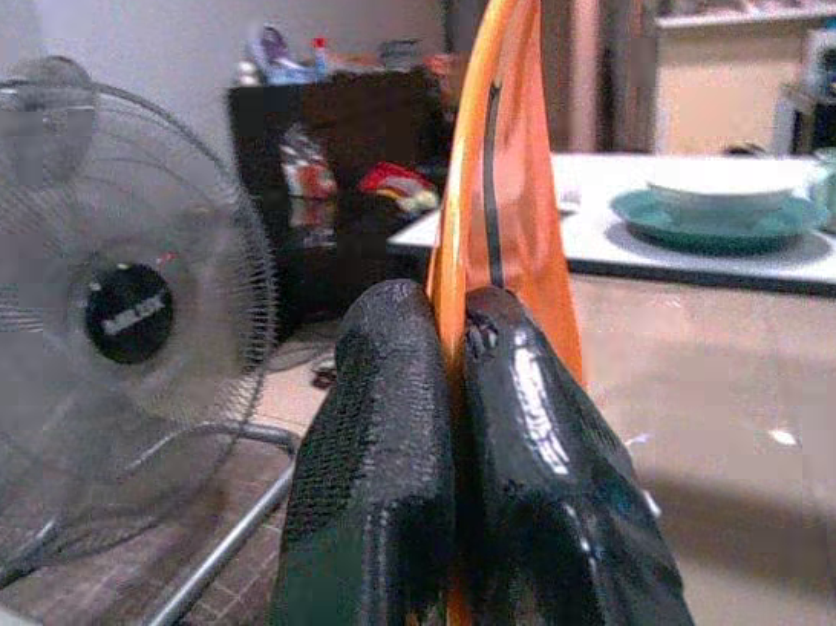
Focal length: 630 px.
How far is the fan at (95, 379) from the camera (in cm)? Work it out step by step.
Real span ~ 46.5 cm
Edge pixels: (95, 84), (95, 551)
Span in pixels = 551 - 84 = 467 px
Distance = focal length * real span / span in pixels = 630 * 46.5 / 467 = 62.7 cm
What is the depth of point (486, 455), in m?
0.062
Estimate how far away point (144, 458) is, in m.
0.647
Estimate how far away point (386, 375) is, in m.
0.067
